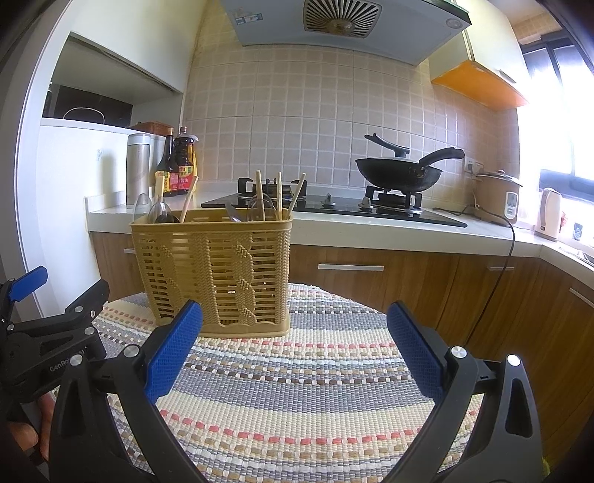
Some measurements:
Input: Which object, point (319, 169) or point (311, 406), has more distance to the camera?
Output: point (319, 169)
Input: Estimate the camera's range to point (456, 130).
Output: about 88.9 cm
Input: What's the camera-distance offset of point (198, 173) beyond point (381, 274)?
Output: about 50.3 cm
Input: What's the z-distance of point (236, 127) from the camera?
Output: about 92.0 cm
Input: Checking: how far is point (151, 111) from my camera right now?
Output: about 84.7 cm
Input: distance from point (311, 406) to point (319, 169)?
Output: about 93.7 cm
